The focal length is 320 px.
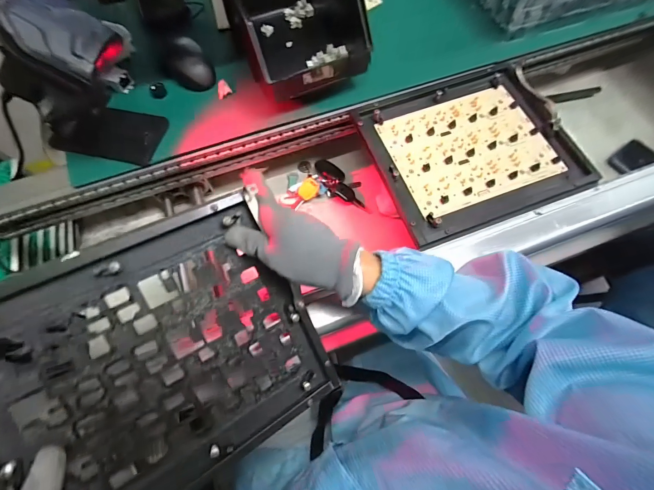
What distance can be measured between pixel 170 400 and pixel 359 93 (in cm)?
46.6

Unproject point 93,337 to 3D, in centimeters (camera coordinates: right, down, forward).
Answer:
(-19.9, 7.9, 27.3)

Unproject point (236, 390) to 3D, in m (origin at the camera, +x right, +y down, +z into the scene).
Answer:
(-0.090, 0.144, 0.318)

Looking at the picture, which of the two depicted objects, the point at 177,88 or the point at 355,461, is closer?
the point at 355,461

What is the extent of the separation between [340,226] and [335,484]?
1.194 feet

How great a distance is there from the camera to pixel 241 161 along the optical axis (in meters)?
0.491

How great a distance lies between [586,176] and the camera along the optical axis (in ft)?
1.439

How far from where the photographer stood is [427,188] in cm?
43.6

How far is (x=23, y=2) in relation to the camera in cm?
28.6

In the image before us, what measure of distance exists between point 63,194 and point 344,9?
510 mm

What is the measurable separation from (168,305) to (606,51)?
2.751ft

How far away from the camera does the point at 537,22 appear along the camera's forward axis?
516mm

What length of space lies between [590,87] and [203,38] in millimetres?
718

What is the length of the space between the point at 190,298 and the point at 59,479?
16.0cm

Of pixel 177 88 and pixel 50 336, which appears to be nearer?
pixel 50 336

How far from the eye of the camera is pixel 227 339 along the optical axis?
12.52 inches

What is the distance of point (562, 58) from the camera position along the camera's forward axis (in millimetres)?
556

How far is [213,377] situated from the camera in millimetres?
310

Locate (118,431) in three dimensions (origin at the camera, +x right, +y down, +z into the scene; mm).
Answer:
(-180, 161, 276)

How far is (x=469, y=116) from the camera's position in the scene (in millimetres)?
478
